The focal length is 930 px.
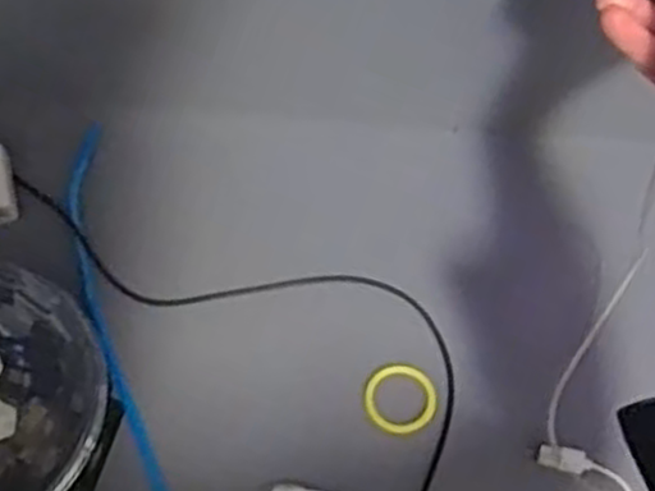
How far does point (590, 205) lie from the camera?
2.052 ft

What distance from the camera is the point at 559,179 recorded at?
2.092 ft

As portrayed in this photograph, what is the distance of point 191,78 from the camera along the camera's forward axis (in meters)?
0.62

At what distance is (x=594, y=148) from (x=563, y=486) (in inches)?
8.68

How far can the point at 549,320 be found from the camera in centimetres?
60.2

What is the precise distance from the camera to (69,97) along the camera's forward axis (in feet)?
2.04

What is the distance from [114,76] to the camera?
2.021 feet

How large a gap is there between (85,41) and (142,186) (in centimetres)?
10.4

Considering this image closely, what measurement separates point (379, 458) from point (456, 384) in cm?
6.7

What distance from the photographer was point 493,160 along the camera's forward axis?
0.66 meters

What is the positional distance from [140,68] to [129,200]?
0.09 meters

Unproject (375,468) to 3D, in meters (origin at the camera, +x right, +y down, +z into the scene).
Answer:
(0.029, 0.135, 0.563)

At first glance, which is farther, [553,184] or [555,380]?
[553,184]

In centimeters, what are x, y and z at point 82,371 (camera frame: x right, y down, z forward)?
(-13.2, 6.8, 49.8)

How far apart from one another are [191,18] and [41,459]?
290 mm

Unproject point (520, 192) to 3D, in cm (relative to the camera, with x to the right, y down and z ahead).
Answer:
(13.3, -3.7, 65.2)

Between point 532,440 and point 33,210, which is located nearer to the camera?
point 532,440

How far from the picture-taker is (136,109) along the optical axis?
0.63 metres

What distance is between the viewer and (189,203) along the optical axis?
649mm

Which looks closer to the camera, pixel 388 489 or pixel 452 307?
pixel 388 489

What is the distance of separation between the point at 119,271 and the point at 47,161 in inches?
3.58
